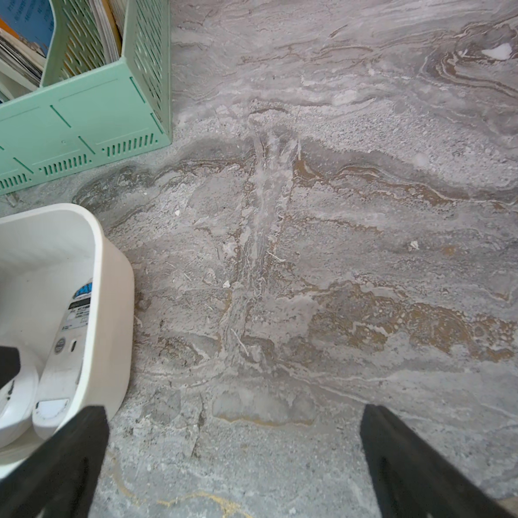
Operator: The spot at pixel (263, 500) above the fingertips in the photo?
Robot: no
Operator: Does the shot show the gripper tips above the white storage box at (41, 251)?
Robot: no
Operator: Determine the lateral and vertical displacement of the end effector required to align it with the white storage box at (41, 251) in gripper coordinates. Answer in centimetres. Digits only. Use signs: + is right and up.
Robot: -18, -3
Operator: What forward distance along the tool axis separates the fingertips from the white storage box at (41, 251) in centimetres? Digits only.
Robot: 18
